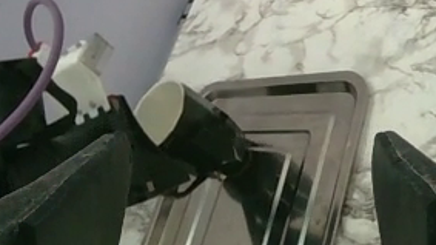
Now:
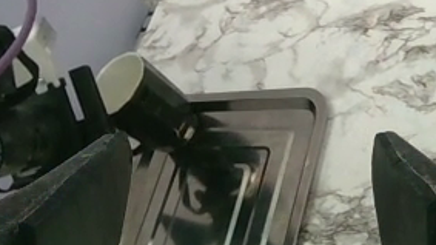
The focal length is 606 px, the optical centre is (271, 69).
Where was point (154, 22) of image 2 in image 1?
[195, 8]
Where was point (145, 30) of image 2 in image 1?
[186, 16]
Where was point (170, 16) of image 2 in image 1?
[210, 2]
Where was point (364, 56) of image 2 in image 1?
[402, 34]
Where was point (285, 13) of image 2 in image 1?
out of view
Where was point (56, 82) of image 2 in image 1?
moved
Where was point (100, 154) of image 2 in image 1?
on the gripper
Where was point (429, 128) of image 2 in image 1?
out of view
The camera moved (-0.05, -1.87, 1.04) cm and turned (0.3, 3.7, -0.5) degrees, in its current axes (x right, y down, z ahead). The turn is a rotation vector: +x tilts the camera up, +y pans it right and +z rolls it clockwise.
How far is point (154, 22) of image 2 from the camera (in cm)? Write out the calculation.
Same point in image 1: (195, 8)
Lens distortion: small
With the camera's turn undone = (195, 8) rotated by (-0.3, -3.7, 0.5) degrees = (155, 10)
Disparity in y = 10 - 22 = -12 px
Pixels from centre = 10 - 69 = -59 px
Depth = (focal length * move down - pixels from centre * move ahead) / disparity = (606 * (-1.87) - (-59) * 1.04) / (-12) = (-1133.22 - (-61.36)) / (-12) = -1071.86 / (-12) = 89.3 cm
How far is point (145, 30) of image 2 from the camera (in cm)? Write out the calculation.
Same point in image 1: (186, 16)
Lens distortion: small
With the camera's turn undone = (186, 16) rotated by (-0.3, -3.7, 0.5) degrees = (146, 18)
Disparity in y = 18 - 30 = -12 px
Pixels from centre = 18 - 69 = -51 px
Depth = (focal length * move down - pixels from centre * move ahead) / disparity = (606 * (-1.87) - (-51) * 1.04) / (-12) = (-1133.22 - (-53.04)) / (-12) = -1080.18 / (-12) = 90.0 cm
